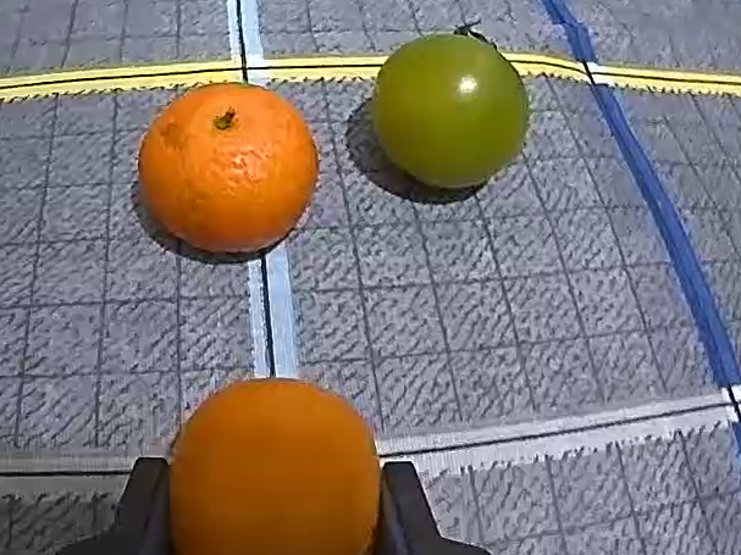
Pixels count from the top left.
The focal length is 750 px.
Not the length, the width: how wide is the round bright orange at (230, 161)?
About 1.4 in
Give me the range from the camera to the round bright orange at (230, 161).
About 5.7 in
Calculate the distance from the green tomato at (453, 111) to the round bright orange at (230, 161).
About 2.0 in
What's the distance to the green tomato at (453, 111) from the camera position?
About 6.1 in
